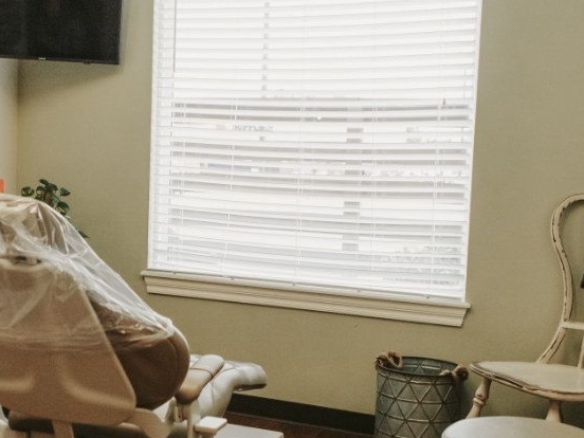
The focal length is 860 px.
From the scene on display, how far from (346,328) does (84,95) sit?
1854 millimetres

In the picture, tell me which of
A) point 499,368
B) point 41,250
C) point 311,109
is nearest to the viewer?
point 41,250

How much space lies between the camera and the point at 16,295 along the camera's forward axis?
7.31ft

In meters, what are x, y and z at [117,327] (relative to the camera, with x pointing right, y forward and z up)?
(-0.47, 2.25, -0.29)

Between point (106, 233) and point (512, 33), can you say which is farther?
point (106, 233)

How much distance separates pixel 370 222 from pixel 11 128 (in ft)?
6.77

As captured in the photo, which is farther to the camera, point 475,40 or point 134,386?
point 475,40

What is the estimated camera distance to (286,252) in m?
4.26

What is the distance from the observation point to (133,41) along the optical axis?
4.43m

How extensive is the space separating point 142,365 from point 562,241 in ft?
7.10

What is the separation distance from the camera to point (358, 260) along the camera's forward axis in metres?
4.13

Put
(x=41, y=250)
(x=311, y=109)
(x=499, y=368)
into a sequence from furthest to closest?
1. (x=311, y=109)
2. (x=499, y=368)
3. (x=41, y=250)

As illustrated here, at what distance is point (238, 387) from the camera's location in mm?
2916

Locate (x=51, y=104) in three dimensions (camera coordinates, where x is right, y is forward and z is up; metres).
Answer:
(-1.33, 4.60, 0.64)

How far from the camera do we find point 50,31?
14.1 feet

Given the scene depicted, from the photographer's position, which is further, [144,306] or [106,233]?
[106,233]

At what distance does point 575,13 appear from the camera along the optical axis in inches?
148

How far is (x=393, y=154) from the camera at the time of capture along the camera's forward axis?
13.3ft

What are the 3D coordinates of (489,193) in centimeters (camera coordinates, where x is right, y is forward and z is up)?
(84, 391, 11)

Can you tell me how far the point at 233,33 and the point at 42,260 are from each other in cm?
238

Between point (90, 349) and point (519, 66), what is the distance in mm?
2409

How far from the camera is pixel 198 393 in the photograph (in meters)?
2.41

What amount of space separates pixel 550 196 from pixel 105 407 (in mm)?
2289
